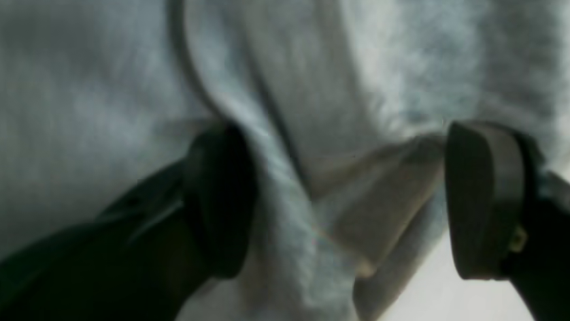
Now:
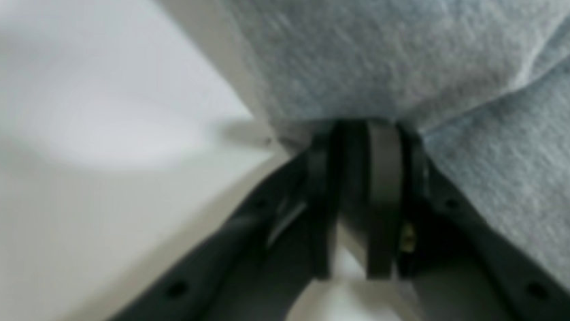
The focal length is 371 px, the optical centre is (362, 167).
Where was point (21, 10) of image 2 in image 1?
out of view
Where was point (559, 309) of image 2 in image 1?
on the gripper
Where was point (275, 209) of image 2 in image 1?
on the gripper
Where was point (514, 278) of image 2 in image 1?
on the gripper
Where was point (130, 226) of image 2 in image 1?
out of view
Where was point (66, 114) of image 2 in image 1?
out of view
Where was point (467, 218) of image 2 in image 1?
on the gripper
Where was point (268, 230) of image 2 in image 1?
on the gripper
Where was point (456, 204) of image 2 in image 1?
on the gripper
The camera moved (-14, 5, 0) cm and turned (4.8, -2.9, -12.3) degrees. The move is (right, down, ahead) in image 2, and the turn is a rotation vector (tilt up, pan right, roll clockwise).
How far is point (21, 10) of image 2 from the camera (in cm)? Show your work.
In image 1: out of view, so can't triangulate
Depth ≈ 9.6 cm
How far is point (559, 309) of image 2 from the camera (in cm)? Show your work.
In image 1: it moves with the camera, so can't triangulate
Depth ≈ 5.8 cm
